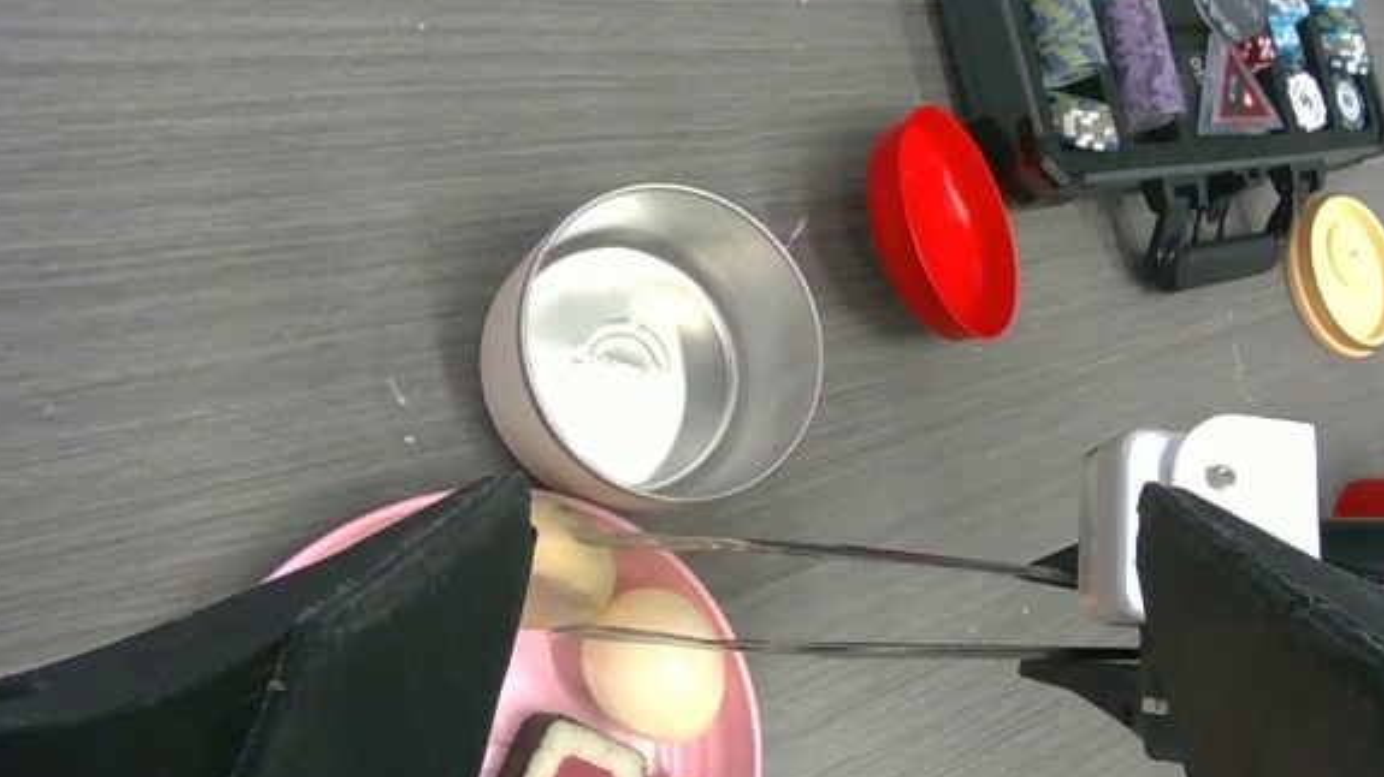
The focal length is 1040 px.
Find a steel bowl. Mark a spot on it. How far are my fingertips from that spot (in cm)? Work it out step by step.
Where the fingertips would meet: at (829, 494), depth ~ 14.9 cm
Steel bowl: at (653, 357), depth ~ 42.3 cm
Forward = object depth - fingertip depth = 42.3 - 14.9 = 27.4 cm
Right of the fingertips ~ -7.6 cm
Down from the fingertips ~ -2.3 cm
Total distance = sqrt(forward**2 + right**2 + down**2) = sqrt(27.4**2 + (-7.6)**2 + (-2.3)**2) = 28.5 cm
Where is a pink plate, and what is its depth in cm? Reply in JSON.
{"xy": [716, 761], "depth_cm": 39.8}
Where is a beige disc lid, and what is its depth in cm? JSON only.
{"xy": [1346, 285], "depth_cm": 69.7}
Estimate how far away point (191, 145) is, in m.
0.352
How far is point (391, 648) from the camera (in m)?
0.103
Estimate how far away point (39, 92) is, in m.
0.331
